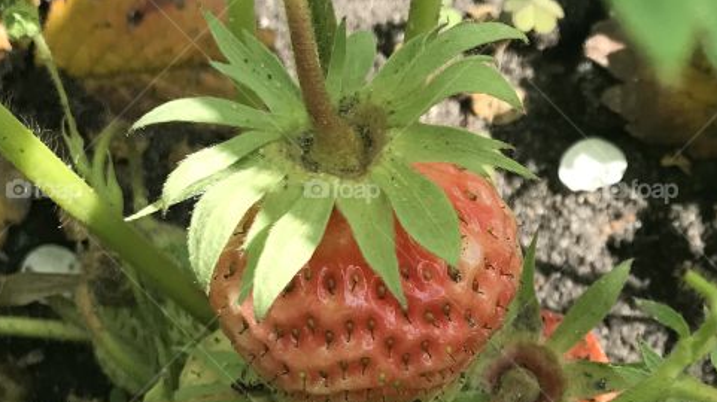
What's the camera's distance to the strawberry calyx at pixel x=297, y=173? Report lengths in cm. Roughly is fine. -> 19 centimetres.
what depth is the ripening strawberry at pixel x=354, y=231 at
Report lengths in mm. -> 190 millimetres.
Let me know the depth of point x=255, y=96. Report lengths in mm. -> 194 millimetres.
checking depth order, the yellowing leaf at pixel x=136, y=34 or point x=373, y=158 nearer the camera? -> Point x=373, y=158.
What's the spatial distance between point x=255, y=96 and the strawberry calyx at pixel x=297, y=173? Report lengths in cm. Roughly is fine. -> 1 centimetre.
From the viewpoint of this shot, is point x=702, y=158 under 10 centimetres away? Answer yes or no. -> No.
